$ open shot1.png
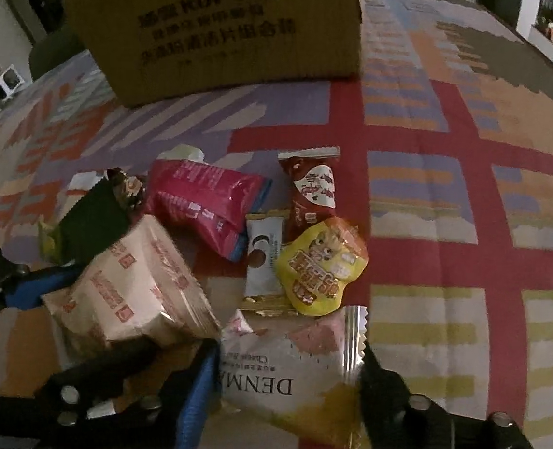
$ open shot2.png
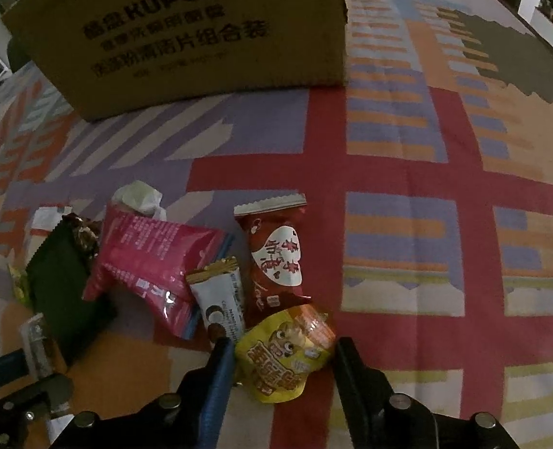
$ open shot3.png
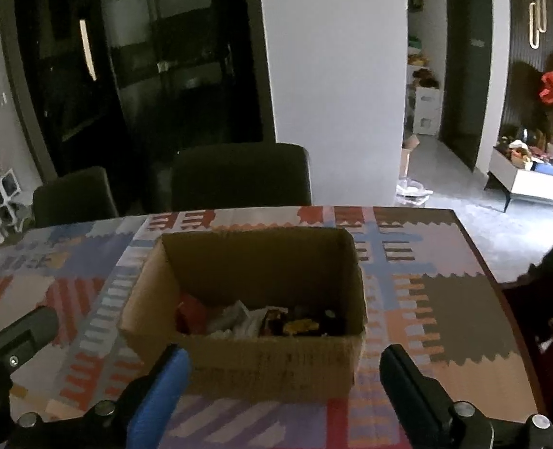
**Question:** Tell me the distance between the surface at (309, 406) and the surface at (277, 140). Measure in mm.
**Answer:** 1230 mm

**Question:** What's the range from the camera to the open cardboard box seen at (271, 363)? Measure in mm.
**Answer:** 243 mm

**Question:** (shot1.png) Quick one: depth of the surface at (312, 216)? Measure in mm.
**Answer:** 138 mm

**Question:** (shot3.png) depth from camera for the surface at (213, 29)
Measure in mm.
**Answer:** 1157 mm

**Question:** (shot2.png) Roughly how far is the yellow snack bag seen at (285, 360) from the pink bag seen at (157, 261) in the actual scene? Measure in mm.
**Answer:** 74 mm

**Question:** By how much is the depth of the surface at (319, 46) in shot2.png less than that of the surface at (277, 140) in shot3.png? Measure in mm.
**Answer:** 1213 mm

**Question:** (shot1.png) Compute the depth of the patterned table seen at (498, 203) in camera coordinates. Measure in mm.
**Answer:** 143 mm

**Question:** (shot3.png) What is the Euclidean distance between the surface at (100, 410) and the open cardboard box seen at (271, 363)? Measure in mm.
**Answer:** 196 mm

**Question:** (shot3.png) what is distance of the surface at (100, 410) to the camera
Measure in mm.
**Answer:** 67 mm

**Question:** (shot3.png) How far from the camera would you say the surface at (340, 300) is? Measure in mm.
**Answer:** 386 mm

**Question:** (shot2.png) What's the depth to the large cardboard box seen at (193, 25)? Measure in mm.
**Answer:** 147 mm

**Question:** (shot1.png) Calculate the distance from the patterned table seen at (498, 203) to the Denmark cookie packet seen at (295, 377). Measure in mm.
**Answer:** 154 mm

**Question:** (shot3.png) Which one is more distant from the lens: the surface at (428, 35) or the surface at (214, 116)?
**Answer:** The surface at (428, 35)

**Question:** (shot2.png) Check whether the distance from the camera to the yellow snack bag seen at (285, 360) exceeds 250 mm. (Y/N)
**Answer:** N

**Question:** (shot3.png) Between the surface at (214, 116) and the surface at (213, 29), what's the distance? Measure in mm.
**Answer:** 459 mm

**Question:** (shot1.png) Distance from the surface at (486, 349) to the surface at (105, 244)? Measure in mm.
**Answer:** 218 mm

